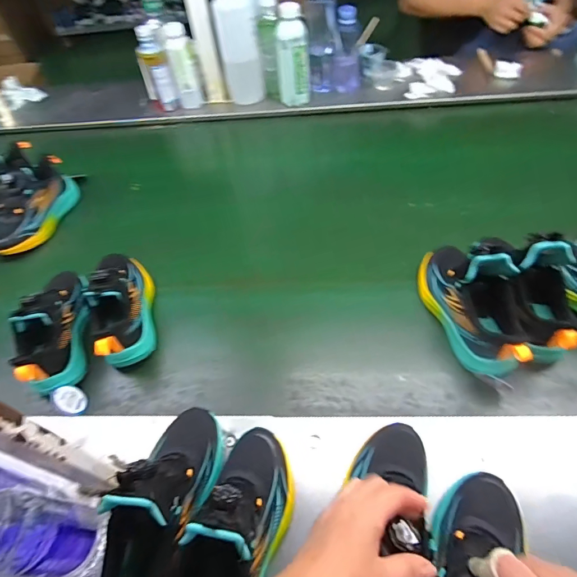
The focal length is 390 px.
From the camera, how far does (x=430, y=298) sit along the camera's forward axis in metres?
0.601

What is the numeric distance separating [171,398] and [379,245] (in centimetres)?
74.4

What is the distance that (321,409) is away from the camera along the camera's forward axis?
21.43 inches

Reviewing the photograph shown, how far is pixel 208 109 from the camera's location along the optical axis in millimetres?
1011

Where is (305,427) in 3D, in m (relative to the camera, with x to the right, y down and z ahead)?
(0.022, 0.179, 0.503)

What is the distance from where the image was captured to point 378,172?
3.409ft

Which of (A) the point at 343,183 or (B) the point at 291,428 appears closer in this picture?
(B) the point at 291,428

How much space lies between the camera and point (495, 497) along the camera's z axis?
398 millimetres

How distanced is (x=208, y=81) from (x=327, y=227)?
48.9cm

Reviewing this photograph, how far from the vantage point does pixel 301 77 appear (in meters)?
0.910

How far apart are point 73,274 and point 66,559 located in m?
0.437

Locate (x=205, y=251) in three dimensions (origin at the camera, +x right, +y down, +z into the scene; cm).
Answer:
(-23.3, -10.3, 108.8)

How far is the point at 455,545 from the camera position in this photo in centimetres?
35.6

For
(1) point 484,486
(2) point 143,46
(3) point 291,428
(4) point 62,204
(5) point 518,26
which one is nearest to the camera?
(1) point 484,486

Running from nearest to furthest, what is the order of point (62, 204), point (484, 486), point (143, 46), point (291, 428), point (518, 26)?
point (484, 486), point (291, 428), point (62, 204), point (143, 46), point (518, 26)

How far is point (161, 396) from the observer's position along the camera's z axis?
56.4 cm

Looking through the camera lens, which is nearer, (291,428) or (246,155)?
(291,428)

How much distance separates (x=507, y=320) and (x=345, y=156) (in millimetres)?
672

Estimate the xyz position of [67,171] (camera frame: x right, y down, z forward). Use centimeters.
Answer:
(-47.0, -24.9, 82.9)

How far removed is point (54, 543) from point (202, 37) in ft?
3.194

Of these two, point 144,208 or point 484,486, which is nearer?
point 484,486

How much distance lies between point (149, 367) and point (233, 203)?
2.003 feet

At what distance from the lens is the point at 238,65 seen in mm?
943
